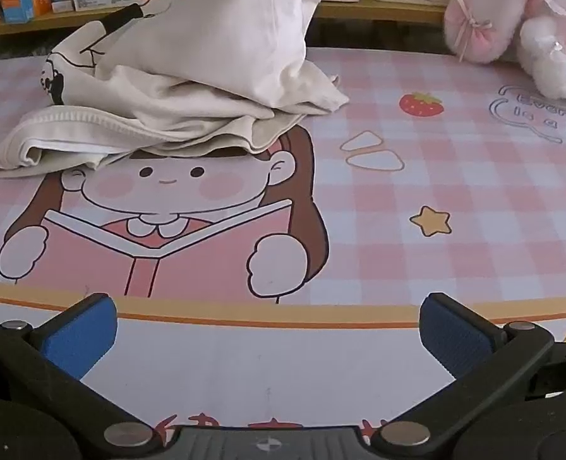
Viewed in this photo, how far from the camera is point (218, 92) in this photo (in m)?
0.32

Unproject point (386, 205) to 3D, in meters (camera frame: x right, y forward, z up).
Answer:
(0.064, 0.288, 0.015)

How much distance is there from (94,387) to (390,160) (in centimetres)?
23.6

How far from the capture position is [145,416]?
7.51 inches

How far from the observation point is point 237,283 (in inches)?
9.73

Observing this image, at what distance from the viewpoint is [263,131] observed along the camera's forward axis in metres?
0.34

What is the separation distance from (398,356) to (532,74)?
316 millimetres

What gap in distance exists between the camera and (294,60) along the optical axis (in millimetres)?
340

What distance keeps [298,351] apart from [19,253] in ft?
0.59

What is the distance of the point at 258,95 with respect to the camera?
323mm

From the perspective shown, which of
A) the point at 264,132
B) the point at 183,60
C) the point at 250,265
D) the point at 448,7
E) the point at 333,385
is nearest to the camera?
the point at 333,385

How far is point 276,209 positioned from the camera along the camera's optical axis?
0.947 feet

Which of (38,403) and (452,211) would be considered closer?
(38,403)

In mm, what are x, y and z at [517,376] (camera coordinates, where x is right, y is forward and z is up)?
(40, 70, -26)

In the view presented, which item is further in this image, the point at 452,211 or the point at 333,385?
the point at 452,211

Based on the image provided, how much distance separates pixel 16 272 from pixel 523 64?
0.46 m

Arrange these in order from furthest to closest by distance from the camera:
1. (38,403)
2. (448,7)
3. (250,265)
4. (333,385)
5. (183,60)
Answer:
(448,7) > (183,60) > (250,265) > (333,385) > (38,403)

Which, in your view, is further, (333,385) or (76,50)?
(76,50)

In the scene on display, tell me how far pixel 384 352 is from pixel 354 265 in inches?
2.23

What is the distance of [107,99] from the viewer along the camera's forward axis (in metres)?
0.30

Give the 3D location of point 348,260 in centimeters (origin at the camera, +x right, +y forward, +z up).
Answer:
(3.6, 25.9, -1.7)

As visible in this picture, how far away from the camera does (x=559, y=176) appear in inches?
11.87

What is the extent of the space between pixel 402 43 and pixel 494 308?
1.236 feet
